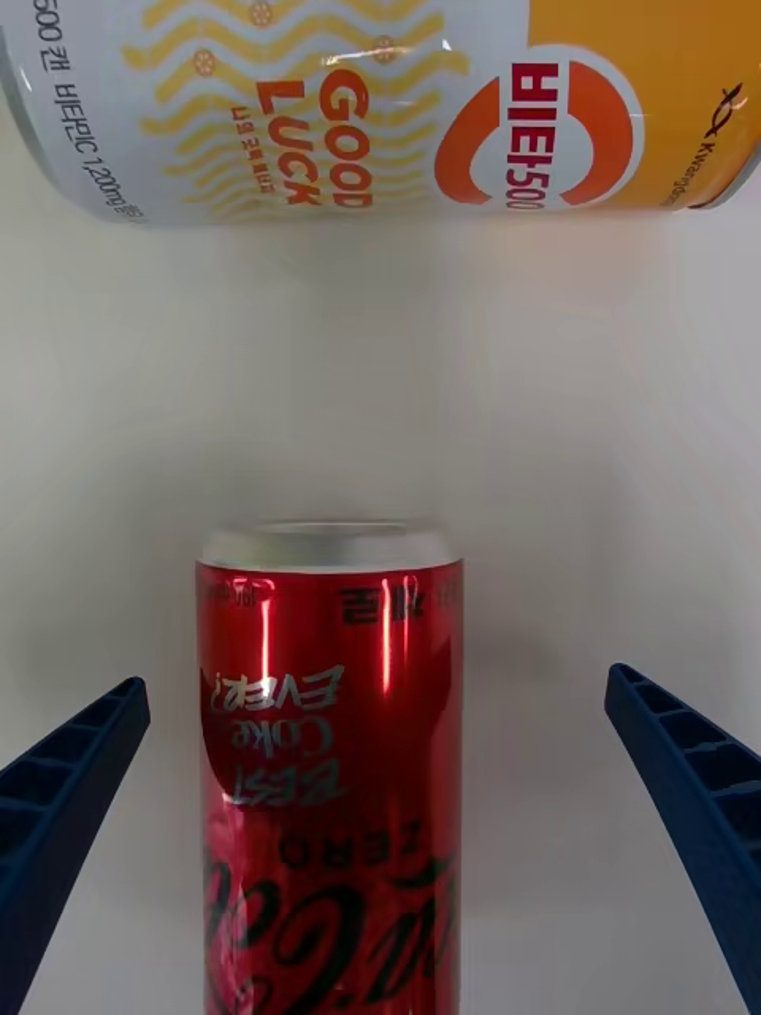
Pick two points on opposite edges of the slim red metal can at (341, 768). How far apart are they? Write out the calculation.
True size ≈ 4.8 cm
Edge pixels: (205, 768), (460, 768)
Apparent size = 460 − 205 = 255 px
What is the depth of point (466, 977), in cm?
15.7
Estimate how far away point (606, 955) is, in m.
0.156
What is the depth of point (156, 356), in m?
0.151
